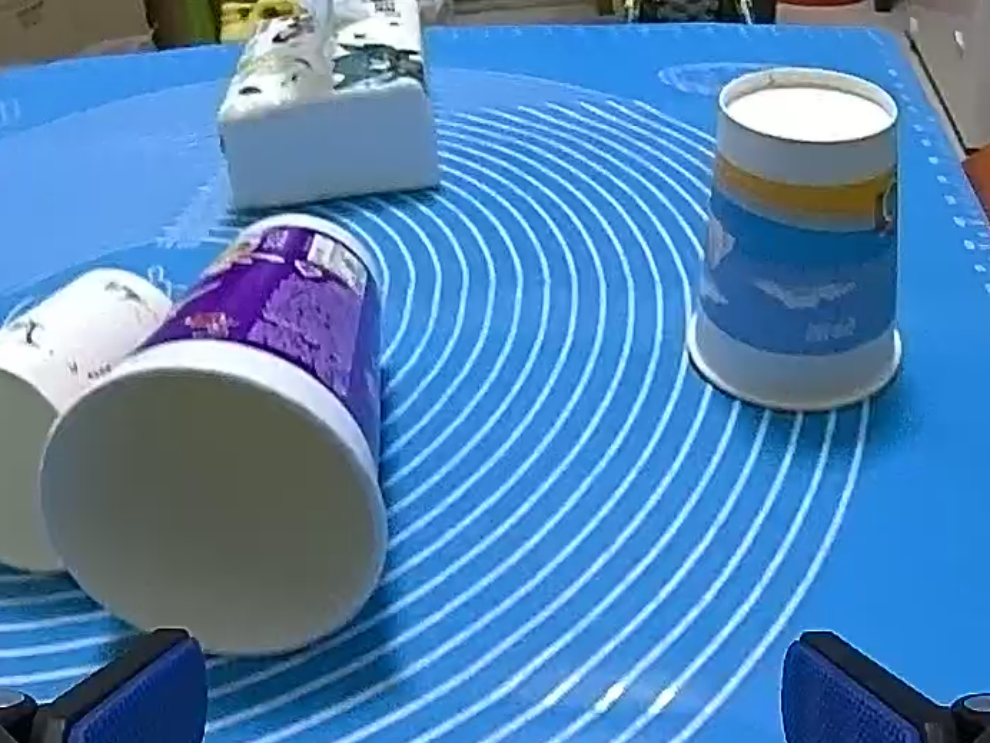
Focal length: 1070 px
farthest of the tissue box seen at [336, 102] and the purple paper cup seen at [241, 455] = the tissue box
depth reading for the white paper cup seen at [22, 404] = 25.1 cm
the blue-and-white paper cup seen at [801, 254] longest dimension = 10.2 cm
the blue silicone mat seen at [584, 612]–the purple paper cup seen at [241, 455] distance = 9.2 cm
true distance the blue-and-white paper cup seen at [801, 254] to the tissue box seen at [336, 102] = 22.2 cm
